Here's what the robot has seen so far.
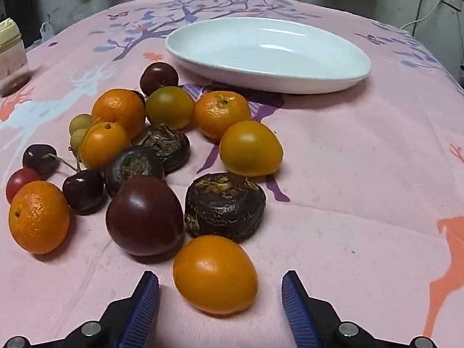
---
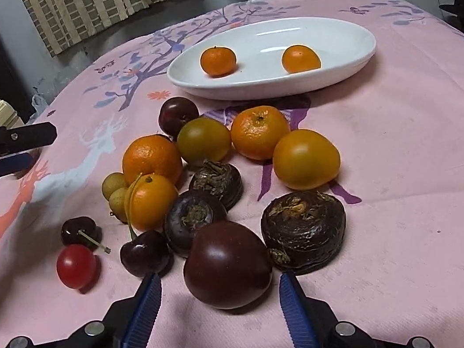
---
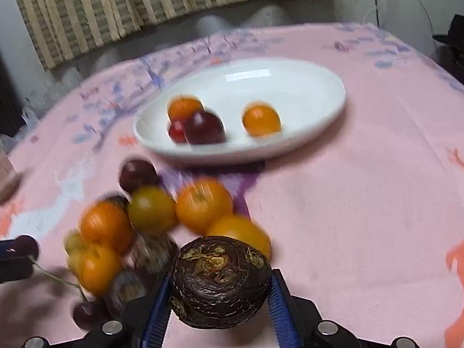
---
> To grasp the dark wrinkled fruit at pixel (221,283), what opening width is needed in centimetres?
That'd be about 4.2 cm.
